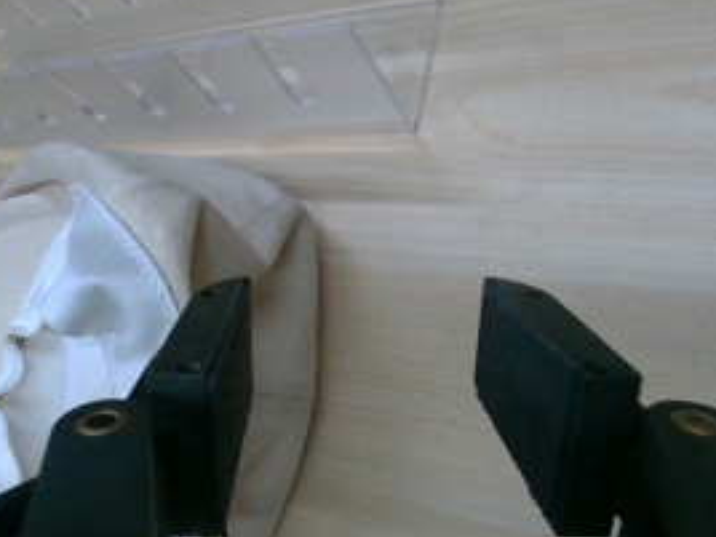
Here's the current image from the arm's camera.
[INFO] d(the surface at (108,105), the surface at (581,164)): 0.211 m
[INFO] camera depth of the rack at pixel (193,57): 0.224 m
